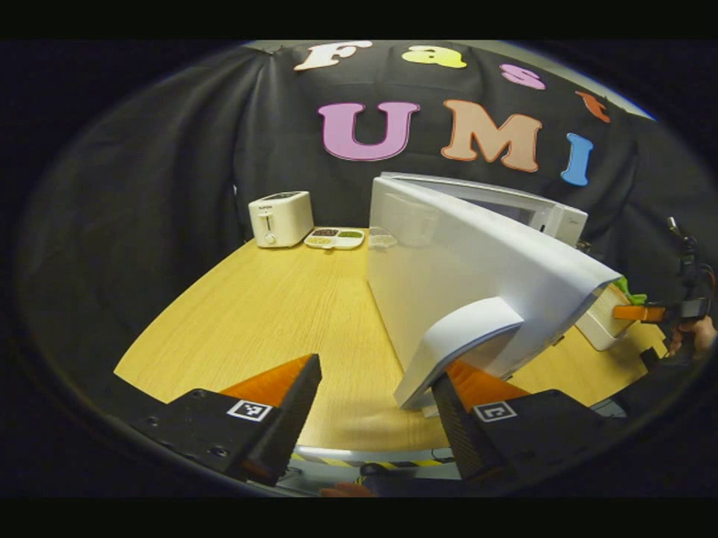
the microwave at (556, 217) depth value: 30 centimeters
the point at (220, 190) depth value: 67 centimeters
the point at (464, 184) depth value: 34 centimeters
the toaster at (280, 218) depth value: 57 centimeters
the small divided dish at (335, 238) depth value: 65 centimeters
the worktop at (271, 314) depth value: 36 centimeters
